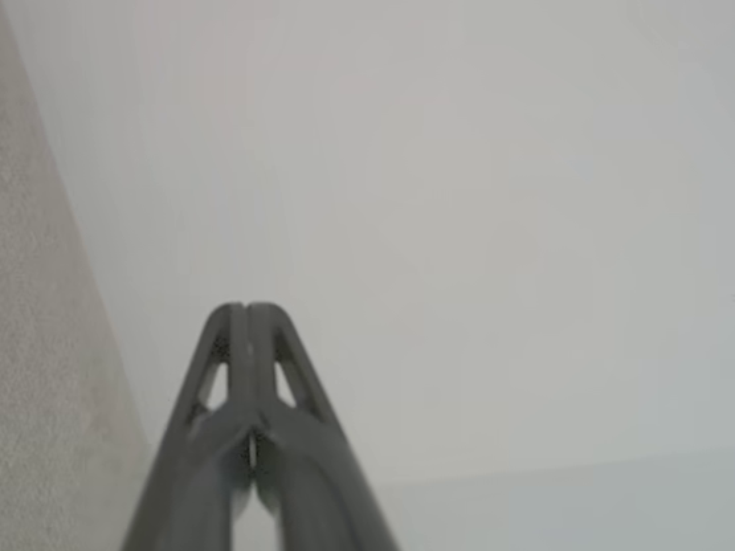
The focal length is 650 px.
Prompt: The point at (x=53, y=480) is how far from the camera? Use a full sentence.
Response: The camera's distance to the point at (x=53, y=480) comes out to 30.6 cm.

Prompt: Estimate depth: the point at (x=32, y=198). Answer in a sentence.
Response: The point at (x=32, y=198) has a depth from the camera of 31.7 cm.

Prompt: Which has the larger depth value, the point at (x=54, y=285) or the point at (x=16, y=356)? Answer in a sentence.
Response: Out of the point at (x=54, y=285) and the point at (x=16, y=356), the one further from the camera is the point at (x=54, y=285).

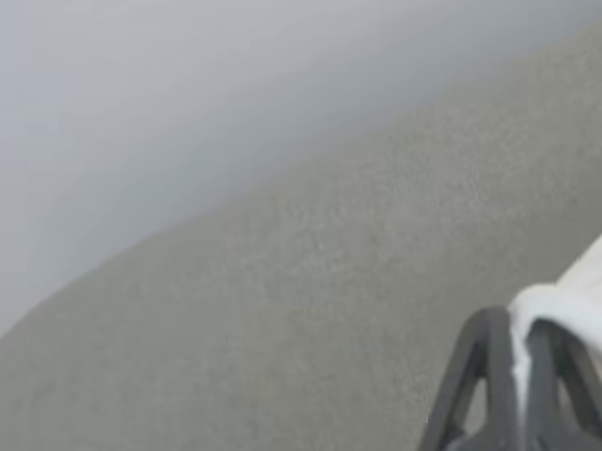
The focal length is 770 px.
Prompt: The point at (x=400, y=32) is how far from the camera? Use a full sentence.
Response: The camera's distance to the point at (x=400, y=32) comes out to 51.9 cm.

Prompt: Estimate depth: the point at (x=231, y=252). Answer in a sentence.
Response: The point at (x=231, y=252) has a depth from the camera of 44.3 cm.

Prompt: Which has the larger depth value, the point at (x=293, y=202) or the point at (x=355, y=365)? Answer in a sentence.
Response: Out of the point at (x=293, y=202) and the point at (x=355, y=365), the one further from the camera is the point at (x=293, y=202).

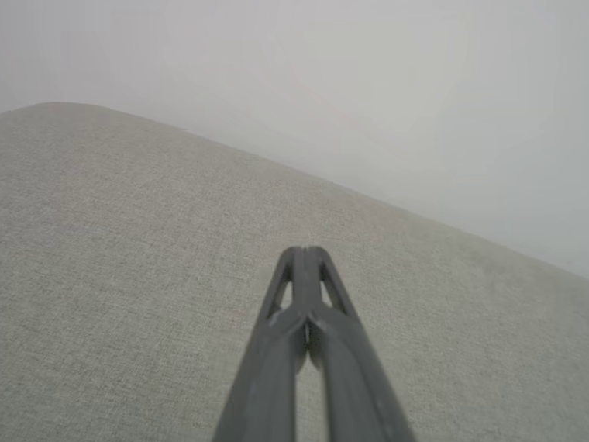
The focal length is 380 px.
Prompt: The point at (x=530, y=312) is how far from the camera? Use a full sentence.
Response: The camera's distance to the point at (x=530, y=312) comes out to 35.1 cm.

Prompt: Estimate depth: the point at (x=182, y=82). Answer in a sentence.
Response: The point at (x=182, y=82) has a depth from the camera of 60.7 cm.

Prompt: Which has the larger depth value, the point at (x=5, y=36) or the point at (x=546, y=412)? Answer in a sentence.
Response: Out of the point at (x=5, y=36) and the point at (x=546, y=412), the one further from the camera is the point at (x=5, y=36).

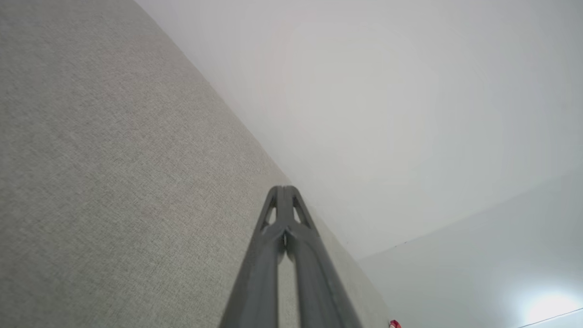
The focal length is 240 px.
Prompt: The point at (x=455, y=68) is how far from the camera? Use a full sentence.
Response: The camera's distance to the point at (x=455, y=68) comes out to 51.3 cm.

Prompt: Estimate depth: the point at (x=188, y=43). Answer in a sentence.
Response: The point at (x=188, y=43) has a depth from the camera of 51.9 cm.

Prompt: Which has the larger depth value, the point at (x=230, y=71) or the point at (x=161, y=107)? Answer in a sentence.
Response: Out of the point at (x=230, y=71) and the point at (x=161, y=107), the one further from the camera is the point at (x=230, y=71).

